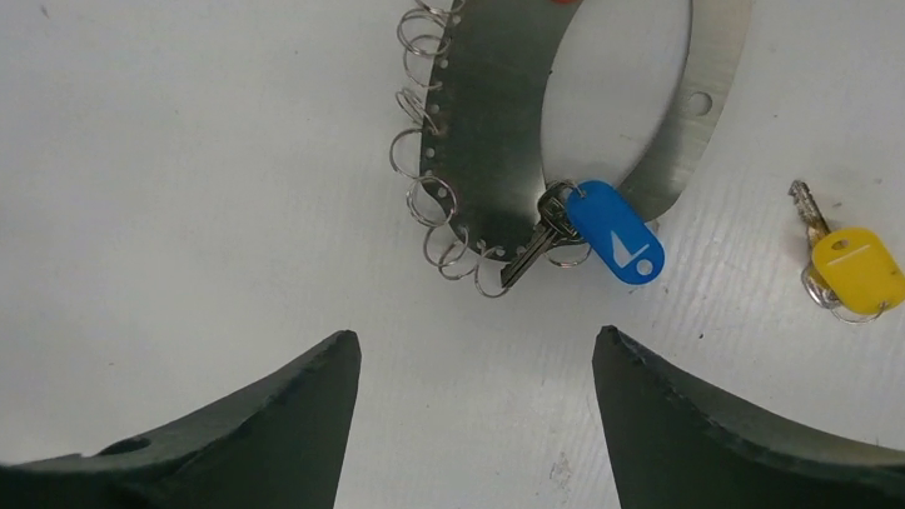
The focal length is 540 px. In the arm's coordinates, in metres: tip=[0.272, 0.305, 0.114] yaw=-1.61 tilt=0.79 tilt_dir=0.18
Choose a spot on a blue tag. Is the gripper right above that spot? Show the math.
Blue tag: pixel (602, 216)
Where the gripper would land: (525, 290)
Error right in the image ≈ 0.033 m
Error up in the image ≈ 0.033 m
Image right, in the arm's axes = (cos(yaw), sin(yaw)) = (cos(-1.61), sin(-1.61)) = (-0.039, -0.999)
Image up, in the arm's axes = (-sin(yaw), cos(yaw)) = (0.999, -0.039)
Move = error right × image right + error up × image up = 0.033 × (-0.039, -0.999) + 0.033 × (0.999, -0.039) = (0.032, -0.034) m
Target = tip + move = (0.272, 0.305) + (0.032, -0.034) = (0.304, 0.271) m
Length of the move = √(0.032² + (-0.034)²) = 0.047 m
Lined up (within 0.02 m)? 0.047 ≥ 0.02, so no
